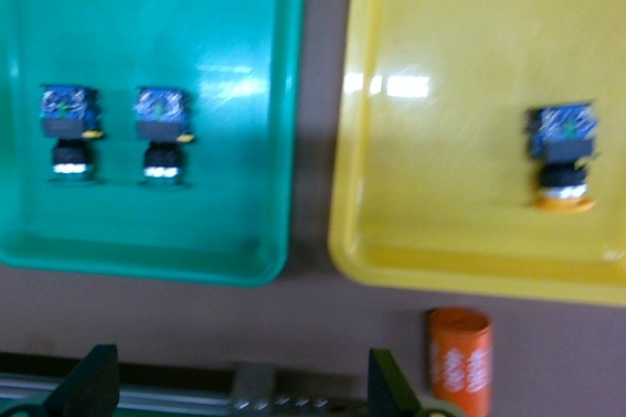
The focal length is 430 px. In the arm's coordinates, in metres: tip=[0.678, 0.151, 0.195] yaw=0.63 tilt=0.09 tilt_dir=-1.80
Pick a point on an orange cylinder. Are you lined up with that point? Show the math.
Orange cylinder: at (460, 331)
Where the gripper would land: (275, 240)
Error right in the image ~ 0.145 m
Error up in the image ~ -0.071 m
Image right, in the arm's axes = (cos(yaw), sin(yaw)) = (cos(0.63), sin(0.63)) = (0.808, 0.589)
Image up, in the arm's axes = (-sin(yaw), cos(yaw)) = (-0.589, 0.808)
Move = error right * image right + error up * image up = 0.145 * (0.808, 0.589) + (-0.071) * (-0.589, 0.808) = (0.159, 0.028) m
Goal = tip + move = (0.678, 0.151) + (0.159, 0.028) = (0.837, 0.179) m
Length of the move = sqrt(0.159**2 + 0.028**2) = 0.161 m
Lined up (within 0.02 m)? 0.161 >= 0.02, so no
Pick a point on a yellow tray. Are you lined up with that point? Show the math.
Yellow tray: at (479, 28)
Where the gripper would land: (275, 240)
Error right in the image ~ 0.152 m
Error up in the image ~ 0.159 m
Image right, in the arm's axes = (cos(yaw), sin(yaw)) = (cos(0.63), sin(0.63)) = (0.808, 0.589)
Image up, in the arm's axes = (-sin(yaw), cos(yaw)) = (-0.589, 0.808)
Move = error right * image right + error up * image up = 0.152 * (0.808, 0.589) + 0.159 * (-0.589, 0.808) = (0.029, 0.218) m
Goal = tip + move = (0.678, 0.151) + (0.029, 0.218) = (0.707, 0.369) m
Length of the move = sqrt(0.029**2 + 0.218**2) = 0.220 m
Lined up (within 0.02 m)? 0.220 >= 0.02, so no
